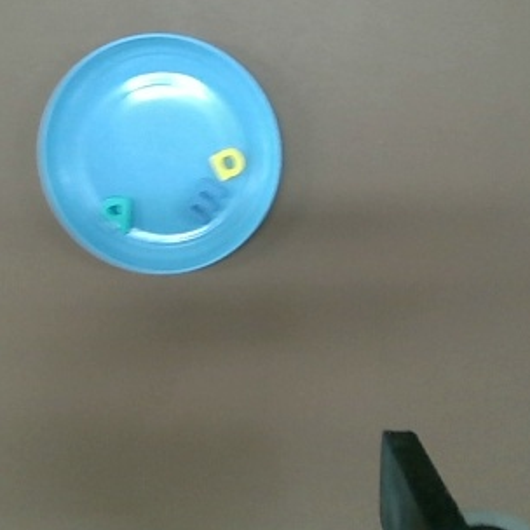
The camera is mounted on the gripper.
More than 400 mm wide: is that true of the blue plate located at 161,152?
no
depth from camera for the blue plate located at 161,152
approx. 56.8 cm
